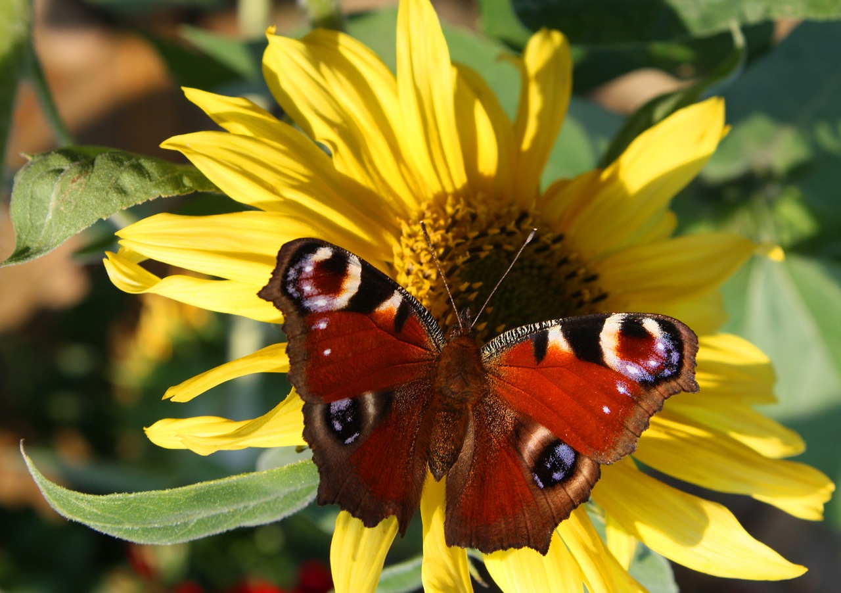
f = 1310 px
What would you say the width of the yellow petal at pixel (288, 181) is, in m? The true width of the yellow petal at pixel (288, 181) is 0.010 meters.
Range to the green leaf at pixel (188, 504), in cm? The range from the camera to the green leaf at pixel (188, 504) is 15.2 centimeters.
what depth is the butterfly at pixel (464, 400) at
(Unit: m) From where the picture was taken, the butterfly at pixel (464, 400) is about 0.167 meters away.
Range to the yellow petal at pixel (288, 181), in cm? The distance between the lens and the yellow petal at pixel (288, 181) is 16.5 centimeters.
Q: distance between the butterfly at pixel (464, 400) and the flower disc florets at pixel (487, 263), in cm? Taking depth into account, the butterfly at pixel (464, 400) and the flower disc florets at pixel (487, 263) are 2.7 centimeters apart.
